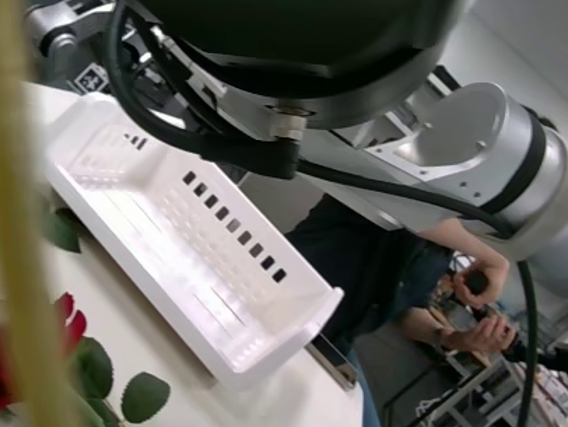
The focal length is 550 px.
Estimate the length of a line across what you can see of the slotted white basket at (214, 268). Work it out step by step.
True size ≈ 35.8 cm
Opposite edges: (62, 117), (295, 351)
Apparent size = √((295 − 62)² + (351 − 117)²) = 330 px
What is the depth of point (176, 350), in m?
0.581
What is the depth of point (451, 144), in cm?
27.2
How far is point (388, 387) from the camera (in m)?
3.604
